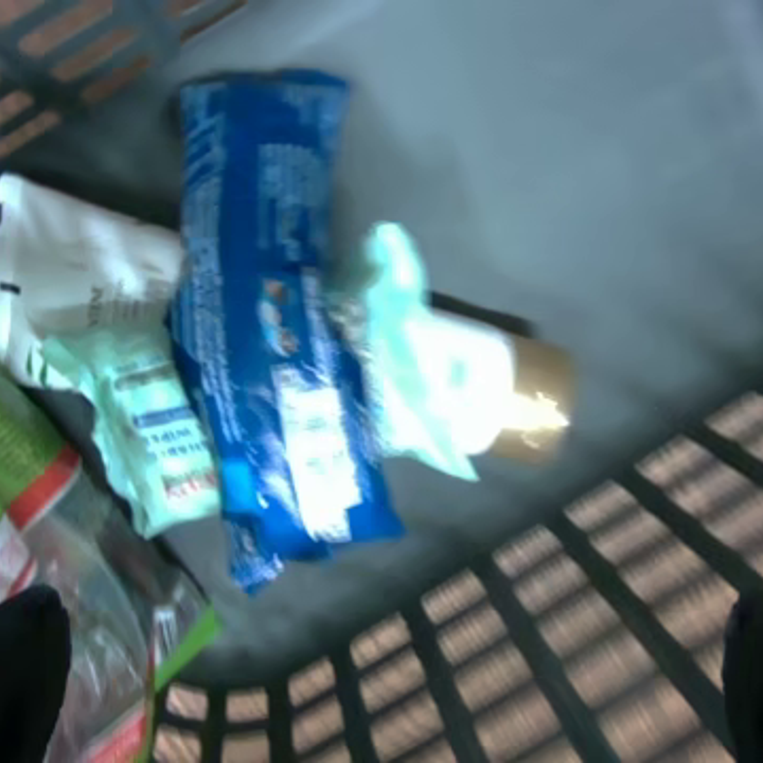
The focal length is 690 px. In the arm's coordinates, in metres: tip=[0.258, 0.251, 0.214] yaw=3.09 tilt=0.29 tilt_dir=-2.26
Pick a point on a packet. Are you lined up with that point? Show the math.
Packet: at (268, 363)
Where the gripper would land: (313, 398)
Error right in the picture ≈ -0.014 m
Error up in the picture ≈ 0.010 m
Picture right, in the arm's axes = (cos(yaw), sin(yaw)) = (cos(3.09), sin(3.09)) = (-0.999, 0.052)
Picture up, in the arm's axes = (-sin(yaw), cos(yaw)) = (-0.052, -0.999)
Move = error right × picture right + error up × picture up = -0.014 × (-0.999, 0.052) + 0.010 × (-0.052, -0.999) = (0.013, -0.011) m
Goal = tip + move = (0.258, 0.251) + (0.013, -0.011) = (0.271, 0.240) m
Distance to move = √(0.013² + (-0.011)²) = 0.017 m
Lined up (within 0.02 m)? 0.017 < 0.02, so yes
